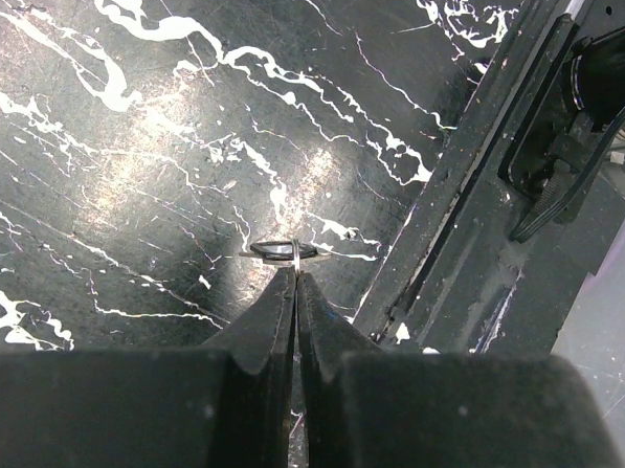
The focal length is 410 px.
Find the distance between pixel [559, 302] and the camera.

Looks like 0.302 meters.

Find the distance between pixel [131, 240] and the camera.

Looks like 0.212 meters.

Find the distance between pixel [417, 19] and the camera.

Looks like 0.258 meters.

Find the distance between pixel [334, 194] and the camera.

Looks like 0.246 meters.

Find the distance between pixel [474, 88] and the camera.

Looks like 0.274 meters.

Find the distance between pixel [112, 62] and the camera.

Looks like 0.205 meters.

What is the true 3D distance from pixel [417, 19] to pixel [131, 240]?

About 0.218 meters.

What is the distance between the camera and pixel [373, 177]?

Pixel [373, 177] sits about 0.253 meters away.

